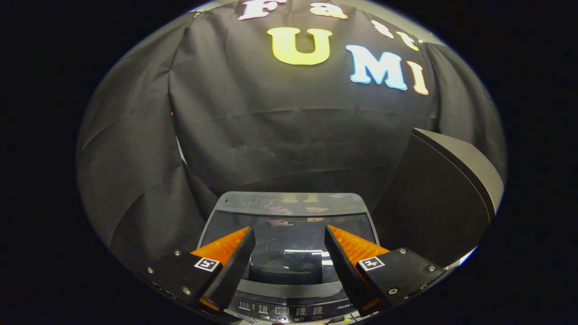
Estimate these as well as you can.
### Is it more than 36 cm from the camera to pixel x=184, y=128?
yep

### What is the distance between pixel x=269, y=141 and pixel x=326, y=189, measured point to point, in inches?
I'd say 18.1 in.

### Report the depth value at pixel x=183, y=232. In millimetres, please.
Roughly 472 mm from the viewpoint.

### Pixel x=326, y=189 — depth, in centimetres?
Roughly 85.8 cm from the viewpoint.

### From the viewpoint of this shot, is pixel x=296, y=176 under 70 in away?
yep

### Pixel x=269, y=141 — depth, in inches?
It's about 26.7 in away.

